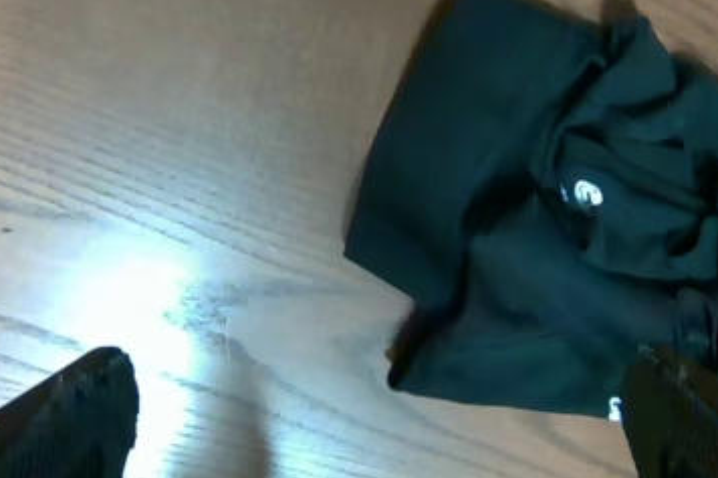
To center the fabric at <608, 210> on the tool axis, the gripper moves 12.7 cm right and 12.2 cm down.
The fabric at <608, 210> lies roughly 30.2 cm from the fingertips.
